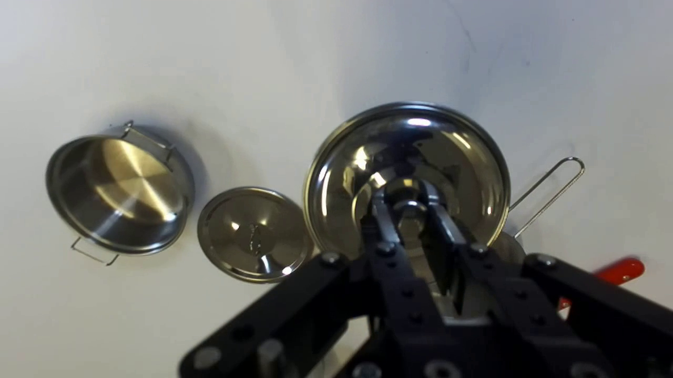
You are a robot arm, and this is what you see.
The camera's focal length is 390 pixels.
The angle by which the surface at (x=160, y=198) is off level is 1 degree.
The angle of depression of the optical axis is 62 degrees.
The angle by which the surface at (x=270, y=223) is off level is 0 degrees.
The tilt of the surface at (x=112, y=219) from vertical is 11 degrees.
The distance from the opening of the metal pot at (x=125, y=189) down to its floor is 0.035 m.
